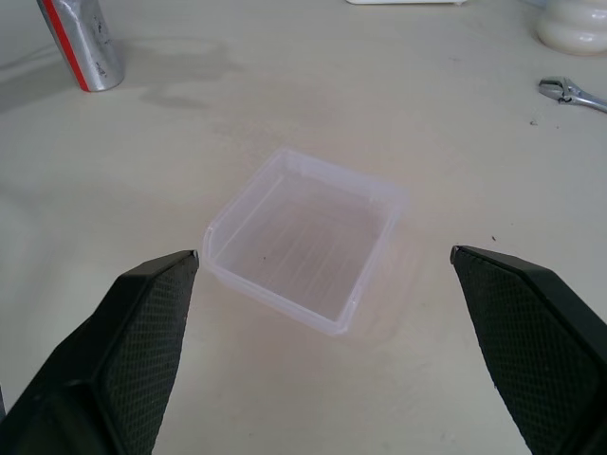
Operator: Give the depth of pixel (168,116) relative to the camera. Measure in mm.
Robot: ~378 mm
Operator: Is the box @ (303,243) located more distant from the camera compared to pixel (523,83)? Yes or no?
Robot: No
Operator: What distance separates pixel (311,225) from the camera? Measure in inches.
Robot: ~11.1 in
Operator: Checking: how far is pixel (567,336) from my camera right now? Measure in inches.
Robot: ~2.4 in
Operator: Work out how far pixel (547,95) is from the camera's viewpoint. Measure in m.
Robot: ~0.398 m
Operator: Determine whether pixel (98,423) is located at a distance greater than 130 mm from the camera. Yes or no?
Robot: No
